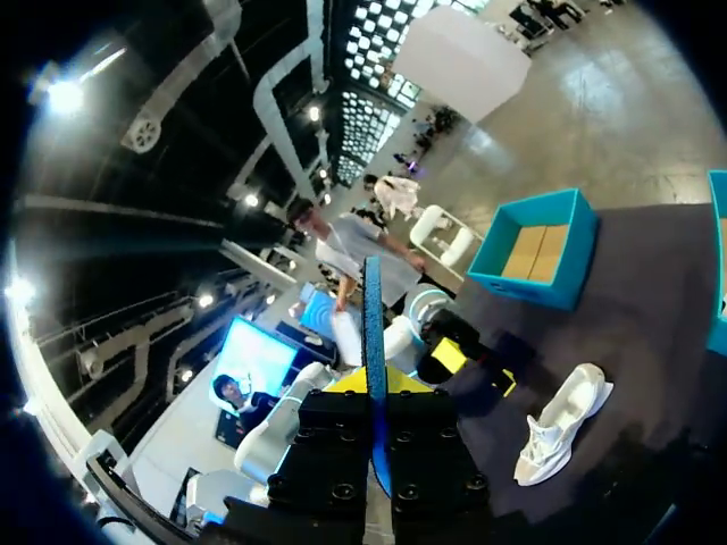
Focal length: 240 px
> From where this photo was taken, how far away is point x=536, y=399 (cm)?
43.3 cm
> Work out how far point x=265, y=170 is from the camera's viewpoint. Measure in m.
5.856 m
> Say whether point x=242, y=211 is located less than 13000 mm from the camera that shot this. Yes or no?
Yes
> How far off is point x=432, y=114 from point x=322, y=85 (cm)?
335.5 cm
